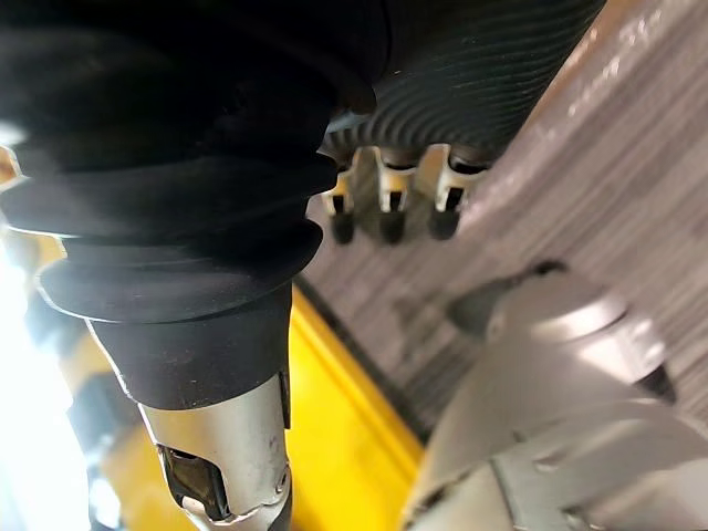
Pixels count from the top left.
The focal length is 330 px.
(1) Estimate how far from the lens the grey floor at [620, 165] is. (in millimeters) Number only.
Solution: 484
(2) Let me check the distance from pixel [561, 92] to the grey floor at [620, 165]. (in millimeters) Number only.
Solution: 141
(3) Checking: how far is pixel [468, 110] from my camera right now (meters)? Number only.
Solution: 0.088
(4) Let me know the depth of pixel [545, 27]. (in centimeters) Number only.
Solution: 6.4
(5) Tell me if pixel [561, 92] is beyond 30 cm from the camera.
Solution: Yes
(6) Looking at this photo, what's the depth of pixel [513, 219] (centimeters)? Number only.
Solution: 53.7
